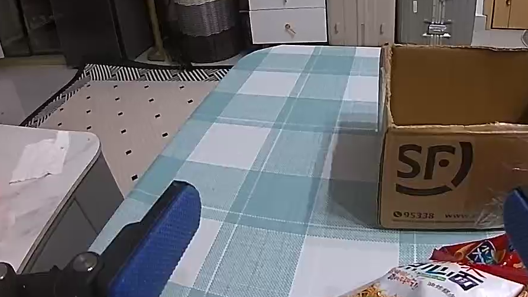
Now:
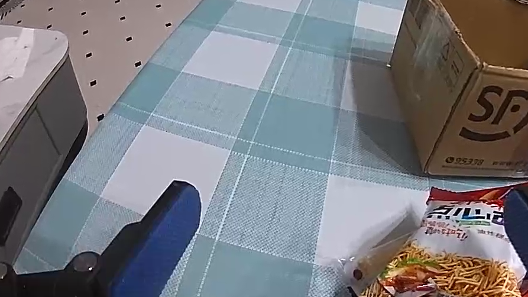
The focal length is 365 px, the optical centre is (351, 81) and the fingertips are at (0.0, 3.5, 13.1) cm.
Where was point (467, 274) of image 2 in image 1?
out of view
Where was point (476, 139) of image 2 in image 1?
[415, 194]
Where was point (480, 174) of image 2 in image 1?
[435, 227]
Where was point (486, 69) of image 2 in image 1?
[396, 130]
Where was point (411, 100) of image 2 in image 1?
[379, 162]
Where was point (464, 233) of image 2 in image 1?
[416, 283]
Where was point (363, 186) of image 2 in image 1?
[333, 242]
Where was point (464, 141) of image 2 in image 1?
[404, 197]
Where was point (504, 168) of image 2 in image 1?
[459, 221]
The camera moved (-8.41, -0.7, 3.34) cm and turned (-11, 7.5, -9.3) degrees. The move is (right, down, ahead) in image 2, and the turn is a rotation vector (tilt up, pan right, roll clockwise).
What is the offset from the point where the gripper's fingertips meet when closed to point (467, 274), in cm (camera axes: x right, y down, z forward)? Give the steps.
In image 1: out of view, so can't triangulate
Depth ≈ 17.7 cm
Right of the camera ≈ 6.5 cm
Down from the camera ≈ 10.8 cm
From the fingertips = (right, down, depth) - fingertips = (6.5, 10.8, 17.7) - (0.0, 3.5, 13.1) = (6.5, 7.3, 4.6) cm
Between the fingers? no
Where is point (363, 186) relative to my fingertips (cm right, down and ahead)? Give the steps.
In image 1: (333, 242)
Lens distortion: significant, but it mostly cancels in the depth
Corrected for the turn = (333, 242) rotated by (11, -7.5, 9.3) degrees = (268, 158)
Disparity in x = 268 - 363 = -95 px
Pixels from centre = 268 - 351 = -83 px
Depth = (focal length × move right - pixels from centre × move ahead) / disparity = (365 × (-8.41) - (-83) × 3.34) / (-95) = (-3069.65 - (-277.22)) / (-95) = -2792.43 / (-95) = 29.4 cm
Right of the camera ≈ 0.9 cm
Down from the camera ≈ 8.7 cm
From the fingertips = (right, down, depth) - fingertips = (0.9, 8.7, 29.4) - (0.0, 3.5, 13.1) = (0.9, 5.2, 16.3) cm
Between the fingers? no
